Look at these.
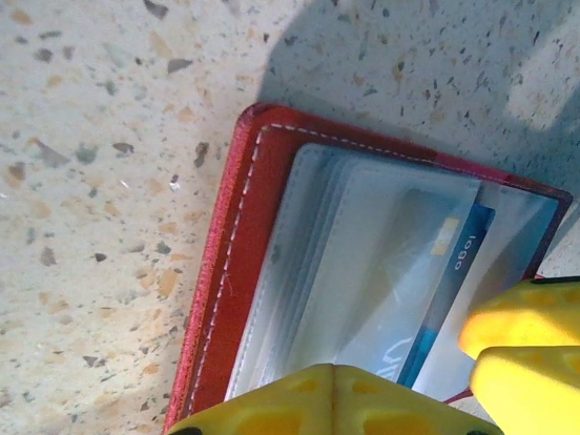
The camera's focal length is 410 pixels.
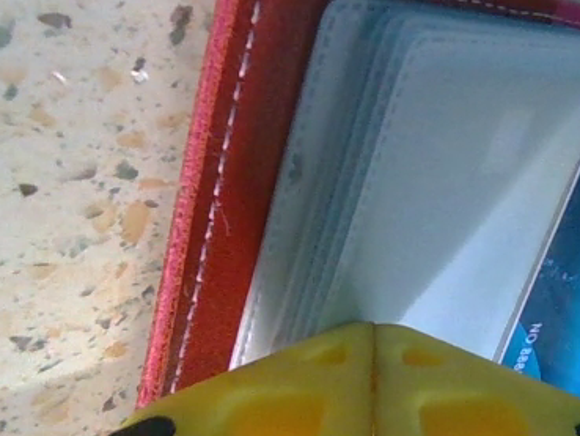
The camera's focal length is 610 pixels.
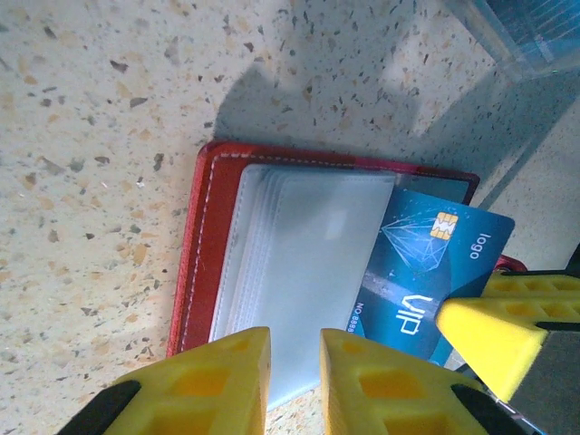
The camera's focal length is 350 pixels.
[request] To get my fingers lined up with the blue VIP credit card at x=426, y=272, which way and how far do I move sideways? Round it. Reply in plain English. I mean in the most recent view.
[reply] 5cm right, roughly.
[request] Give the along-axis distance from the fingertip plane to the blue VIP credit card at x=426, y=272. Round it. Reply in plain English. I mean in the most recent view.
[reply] The blue VIP credit card at x=426, y=272: 5cm.
